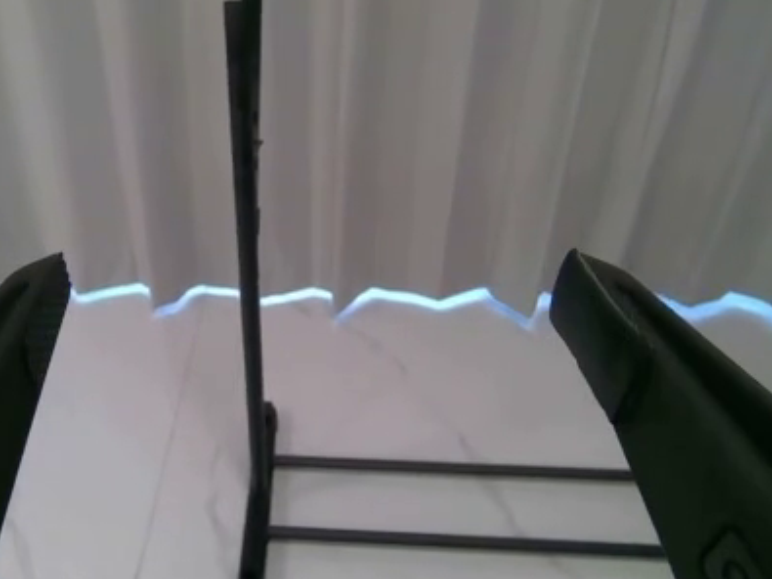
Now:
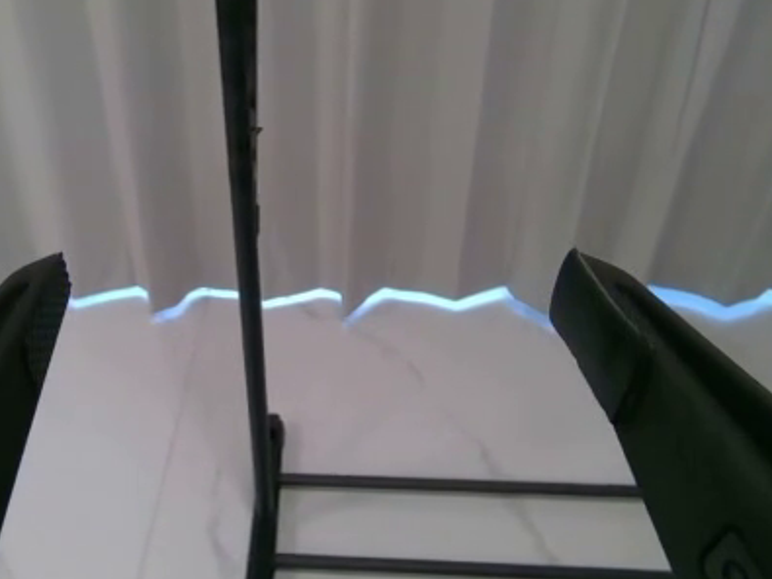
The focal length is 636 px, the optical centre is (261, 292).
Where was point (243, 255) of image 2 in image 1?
[244, 256]
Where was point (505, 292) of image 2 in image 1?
[485, 293]
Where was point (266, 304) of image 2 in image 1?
[264, 301]
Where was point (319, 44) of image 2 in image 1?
[315, 58]
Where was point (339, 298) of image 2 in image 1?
[329, 297]
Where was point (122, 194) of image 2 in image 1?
[127, 195]
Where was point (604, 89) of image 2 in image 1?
[577, 105]
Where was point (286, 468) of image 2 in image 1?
[279, 451]
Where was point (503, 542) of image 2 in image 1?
[477, 518]
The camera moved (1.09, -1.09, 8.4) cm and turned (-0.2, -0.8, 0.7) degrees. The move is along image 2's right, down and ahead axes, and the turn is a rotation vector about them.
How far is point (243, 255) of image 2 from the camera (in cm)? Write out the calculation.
In image 1: (244, 256)
Lens distortion: small
Without the rotation = (244, 256) rotated by (0.2, 0.8, -0.7) degrees = (252, 254)
Parallax in x = 252 - 243 = 9 px, too small to triangulate
Depth ~ 59.8 cm
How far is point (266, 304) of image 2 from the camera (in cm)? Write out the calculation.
In image 1: (264, 301)
Lens distortion: small
Without the rotation = (264, 301) rotated by (0.2, 0.8, -0.7) degrees = (273, 299)
Parallax in x = 273 - 266 = 7 px, too small to triangulate
Depth ~ 140.2 cm
